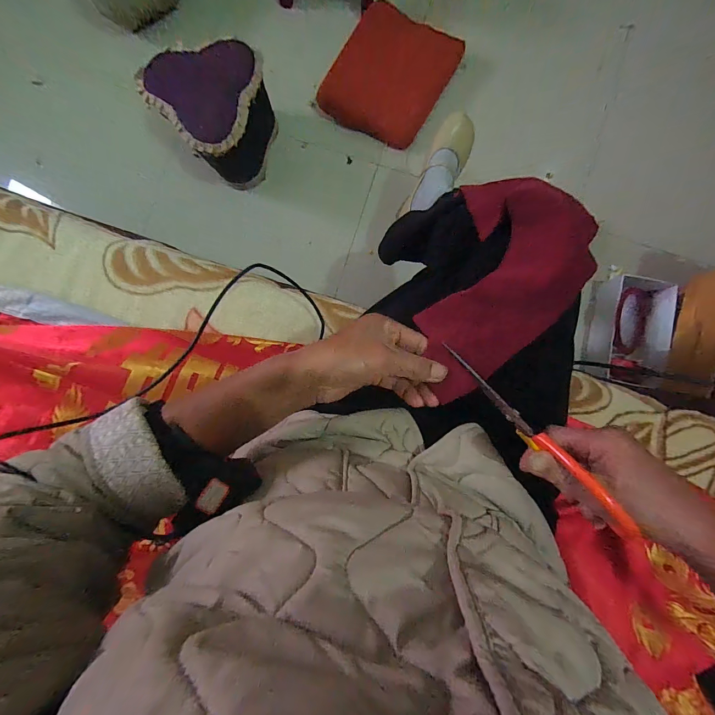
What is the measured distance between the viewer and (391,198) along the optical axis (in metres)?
1.02

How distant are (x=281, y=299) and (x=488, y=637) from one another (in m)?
0.51

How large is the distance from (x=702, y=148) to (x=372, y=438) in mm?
1744

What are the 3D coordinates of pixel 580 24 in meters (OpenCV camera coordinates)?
(0.676, -1.010, 1.053)

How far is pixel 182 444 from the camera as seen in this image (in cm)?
27.5

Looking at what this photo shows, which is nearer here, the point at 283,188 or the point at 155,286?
the point at 155,286

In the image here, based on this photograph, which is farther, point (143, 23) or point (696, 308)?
point (143, 23)

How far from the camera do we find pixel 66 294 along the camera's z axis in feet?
1.81

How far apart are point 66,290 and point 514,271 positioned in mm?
654

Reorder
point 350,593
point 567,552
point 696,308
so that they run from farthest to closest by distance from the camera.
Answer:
point 696,308
point 567,552
point 350,593

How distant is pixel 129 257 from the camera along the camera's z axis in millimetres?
559

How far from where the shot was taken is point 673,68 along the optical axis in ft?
3.84

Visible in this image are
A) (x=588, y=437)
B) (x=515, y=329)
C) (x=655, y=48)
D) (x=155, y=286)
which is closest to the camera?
(x=588, y=437)

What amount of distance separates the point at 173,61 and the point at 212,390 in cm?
89.4

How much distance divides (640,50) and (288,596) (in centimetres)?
184.6

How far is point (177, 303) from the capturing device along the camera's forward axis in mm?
545

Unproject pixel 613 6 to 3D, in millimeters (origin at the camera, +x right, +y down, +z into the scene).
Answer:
(765, -1050, 1038)

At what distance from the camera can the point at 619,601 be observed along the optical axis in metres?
0.46

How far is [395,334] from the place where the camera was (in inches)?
12.73

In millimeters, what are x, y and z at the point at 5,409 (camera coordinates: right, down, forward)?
(-482, 72, 475)

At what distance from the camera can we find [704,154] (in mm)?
1262

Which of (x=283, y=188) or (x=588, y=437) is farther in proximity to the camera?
(x=283, y=188)

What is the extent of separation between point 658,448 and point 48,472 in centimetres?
75.2
